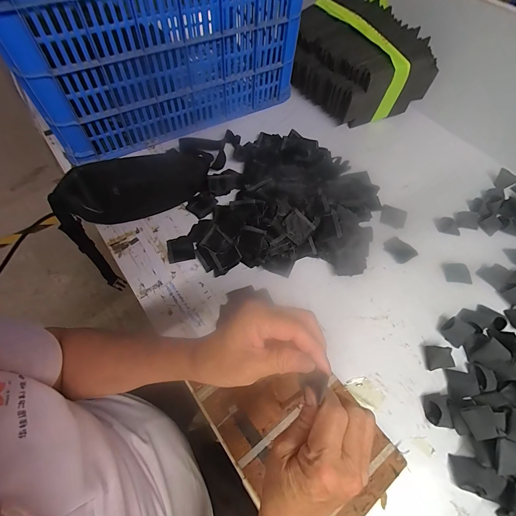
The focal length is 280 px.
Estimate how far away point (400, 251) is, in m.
0.552
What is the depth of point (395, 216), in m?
0.593
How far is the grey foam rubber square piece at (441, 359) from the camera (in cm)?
44.8
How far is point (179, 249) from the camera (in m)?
0.535
